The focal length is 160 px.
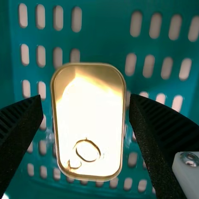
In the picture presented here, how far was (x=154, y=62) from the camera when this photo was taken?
16.4 centimetres

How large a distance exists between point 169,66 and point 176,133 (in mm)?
97

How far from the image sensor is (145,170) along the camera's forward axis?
0.204 meters

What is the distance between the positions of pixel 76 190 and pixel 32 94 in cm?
14.0

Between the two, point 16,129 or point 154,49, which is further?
point 154,49

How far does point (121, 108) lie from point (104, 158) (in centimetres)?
4.8

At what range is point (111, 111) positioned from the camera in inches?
5.14

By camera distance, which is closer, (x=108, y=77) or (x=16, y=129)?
(x=16, y=129)

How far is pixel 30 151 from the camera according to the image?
0.209 meters

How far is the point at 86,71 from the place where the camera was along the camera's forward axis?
0.121 m

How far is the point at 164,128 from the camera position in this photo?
0.093 m

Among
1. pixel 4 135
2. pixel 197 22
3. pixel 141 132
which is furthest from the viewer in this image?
pixel 197 22

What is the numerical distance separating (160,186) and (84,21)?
0.488 feet

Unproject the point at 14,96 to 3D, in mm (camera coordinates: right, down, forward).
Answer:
(-98, -4, 185)

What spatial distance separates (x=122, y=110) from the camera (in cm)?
13.0

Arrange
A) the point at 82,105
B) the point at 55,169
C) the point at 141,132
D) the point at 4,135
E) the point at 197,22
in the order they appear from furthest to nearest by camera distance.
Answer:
the point at 55,169
the point at 197,22
the point at 82,105
the point at 141,132
the point at 4,135

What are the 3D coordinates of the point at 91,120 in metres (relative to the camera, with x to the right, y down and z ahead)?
(-0.006, 0.017, 0.134)

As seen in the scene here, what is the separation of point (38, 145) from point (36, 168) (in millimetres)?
36

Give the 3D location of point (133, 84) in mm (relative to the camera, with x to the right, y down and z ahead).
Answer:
(35, -16, 172)

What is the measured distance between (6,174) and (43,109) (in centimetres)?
10.8

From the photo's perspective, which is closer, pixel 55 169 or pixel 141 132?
pixel 141 132

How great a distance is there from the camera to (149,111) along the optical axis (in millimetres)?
109

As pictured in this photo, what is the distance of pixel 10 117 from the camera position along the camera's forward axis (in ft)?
0.328
